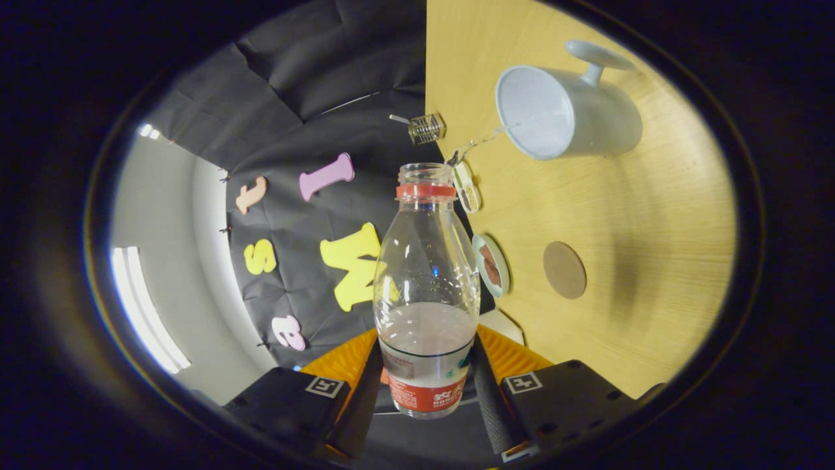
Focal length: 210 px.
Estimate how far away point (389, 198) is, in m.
0.82
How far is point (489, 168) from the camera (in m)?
0.48
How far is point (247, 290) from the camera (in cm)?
96.4
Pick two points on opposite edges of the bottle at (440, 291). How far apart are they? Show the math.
Physical size ≈ 5.6 cm
Edge pixels: (374, 291), (479, 291)
Size in pixels = 479 - 374 = 105 px
